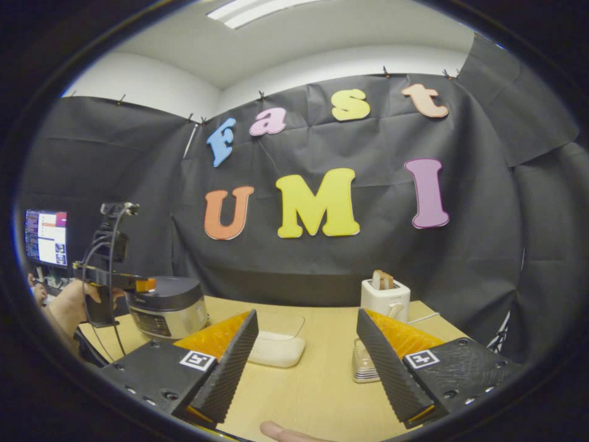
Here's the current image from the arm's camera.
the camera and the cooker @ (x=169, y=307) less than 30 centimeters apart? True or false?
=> false
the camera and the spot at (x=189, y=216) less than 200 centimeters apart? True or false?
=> true
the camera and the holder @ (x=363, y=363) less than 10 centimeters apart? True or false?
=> false
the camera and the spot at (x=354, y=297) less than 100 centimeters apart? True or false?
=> true
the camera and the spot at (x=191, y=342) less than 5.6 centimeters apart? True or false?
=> false
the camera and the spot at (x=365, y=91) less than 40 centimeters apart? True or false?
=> false
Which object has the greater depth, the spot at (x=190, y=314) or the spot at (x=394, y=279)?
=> the spot at (x=394, y=279)
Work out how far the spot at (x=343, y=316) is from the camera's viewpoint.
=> 65.9 centimeters
